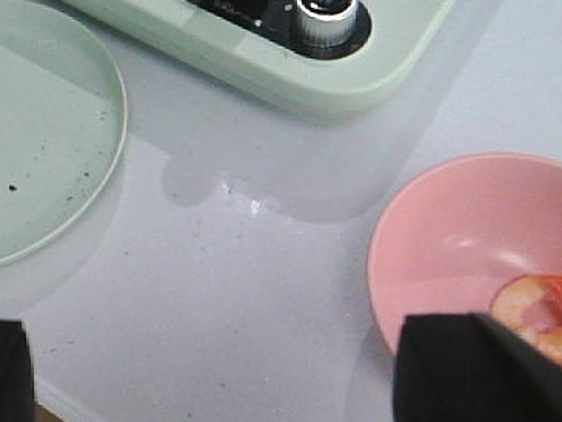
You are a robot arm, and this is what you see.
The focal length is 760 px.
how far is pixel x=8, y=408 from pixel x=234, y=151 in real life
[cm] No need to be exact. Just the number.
34
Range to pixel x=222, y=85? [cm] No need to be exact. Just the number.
45
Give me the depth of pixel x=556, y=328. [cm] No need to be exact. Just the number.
38
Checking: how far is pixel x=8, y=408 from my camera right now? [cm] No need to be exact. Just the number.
10
